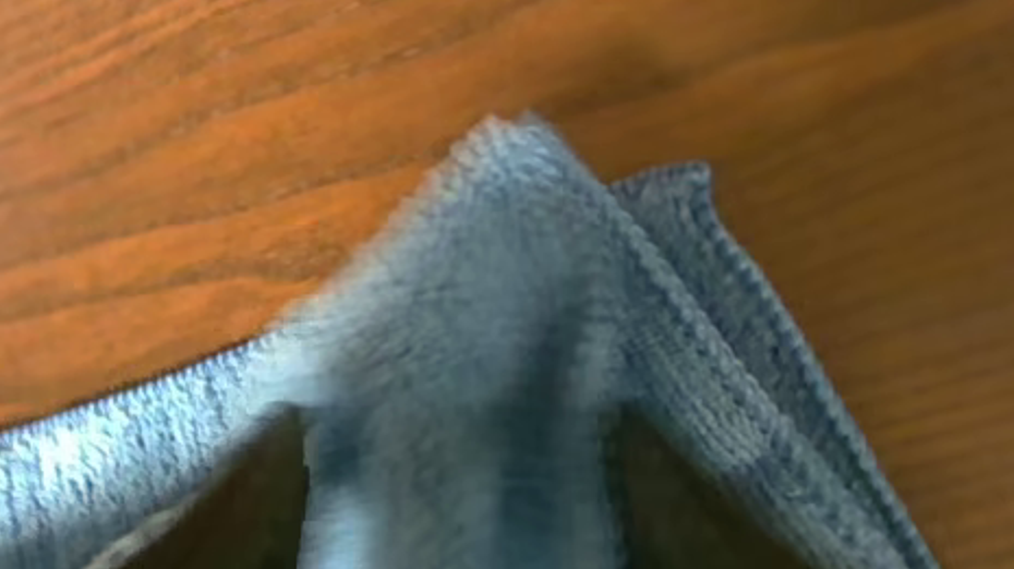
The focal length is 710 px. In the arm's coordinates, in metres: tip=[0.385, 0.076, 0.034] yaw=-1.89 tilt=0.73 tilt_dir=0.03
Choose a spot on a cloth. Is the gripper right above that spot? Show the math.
Cloth: pixel (552, 297)
Where the gripper would land: (514, 433)
Offset right in the picture ~ 0.008 m
Offset up in the picture ~ 0.025 m
Picture right, in the arm's axes = (cos(yaw), sin(yaw)) = (cos(-1.89), sin(-1.89)) = (-0.314, -0.949)
Picture up, in the arm's axes = (-sin(yaw), cos(yaw)) = (0.949, -0.314)
Move = offset right * picture right + offset up * picture up = 0.008 * (-0.314, -0.949) + 0.025 * (0.949, -0.314) = (0.021, -0.015) m
Goal = tip + move = (0.385, 0.076) + (0.021, -0.015) = (0.406, 0.061) m
Distance to move = sqrt(0.021**2 + (-0.015)**2) = 0.026 m
Lined up (within 0.02 m)? 0.026 >= 0.02, so no
